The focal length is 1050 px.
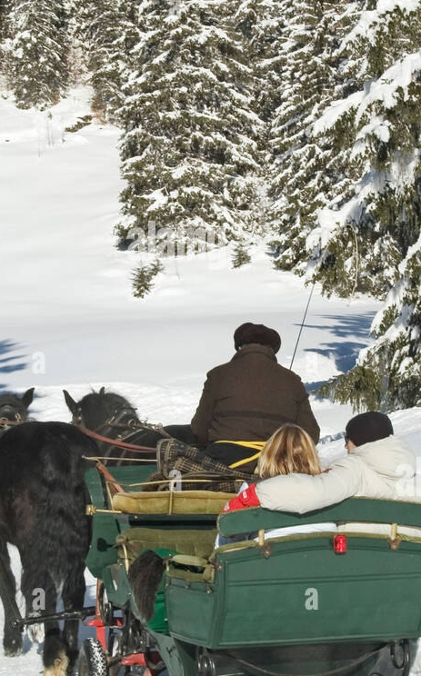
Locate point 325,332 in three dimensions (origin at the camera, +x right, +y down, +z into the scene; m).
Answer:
(2.85, -0.15, 26.24)

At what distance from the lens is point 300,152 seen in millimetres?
34175

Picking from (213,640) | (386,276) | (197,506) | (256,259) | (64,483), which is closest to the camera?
(213,640)

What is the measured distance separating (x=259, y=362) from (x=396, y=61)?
27.2ft

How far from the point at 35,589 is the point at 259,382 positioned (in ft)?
7.62

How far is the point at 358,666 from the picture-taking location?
205 inches

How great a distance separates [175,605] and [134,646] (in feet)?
4.11

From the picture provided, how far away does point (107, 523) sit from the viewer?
7001 millimetres

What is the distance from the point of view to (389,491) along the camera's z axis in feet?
17.4

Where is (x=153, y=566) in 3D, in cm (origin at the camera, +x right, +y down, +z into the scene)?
(-32, 127, 588)

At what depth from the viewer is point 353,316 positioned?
29777mm

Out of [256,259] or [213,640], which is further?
[256,259]

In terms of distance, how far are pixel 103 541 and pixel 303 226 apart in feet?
89.7

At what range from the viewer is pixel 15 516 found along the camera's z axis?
7.63m

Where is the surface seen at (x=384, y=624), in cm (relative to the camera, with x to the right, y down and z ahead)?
(82, 136, 507)

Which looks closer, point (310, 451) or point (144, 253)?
point (310, 451)

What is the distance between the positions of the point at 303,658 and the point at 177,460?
4.98ft

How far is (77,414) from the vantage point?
9.06 meters

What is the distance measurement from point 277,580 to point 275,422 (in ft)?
4.92

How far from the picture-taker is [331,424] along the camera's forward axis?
54.1 ft

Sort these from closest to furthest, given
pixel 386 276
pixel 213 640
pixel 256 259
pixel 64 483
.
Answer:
pixel 213 640, pixel 64 483, pixel 386 276, pixel 256 259

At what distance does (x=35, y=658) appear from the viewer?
25.8 feet

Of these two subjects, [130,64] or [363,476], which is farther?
[130,64]
